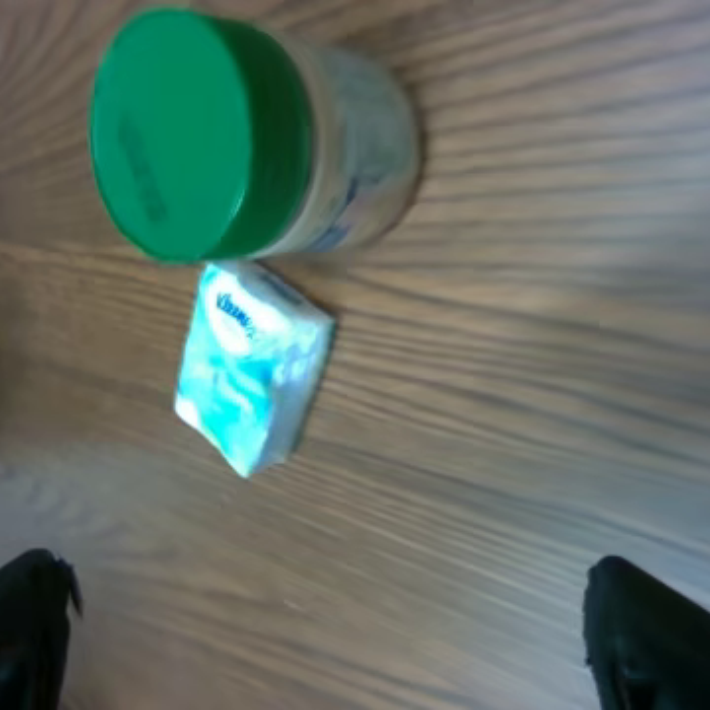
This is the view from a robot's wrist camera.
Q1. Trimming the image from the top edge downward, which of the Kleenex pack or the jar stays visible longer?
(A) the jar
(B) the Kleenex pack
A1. B

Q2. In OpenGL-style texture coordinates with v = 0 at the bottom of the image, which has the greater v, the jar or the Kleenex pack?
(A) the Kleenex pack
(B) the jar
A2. B

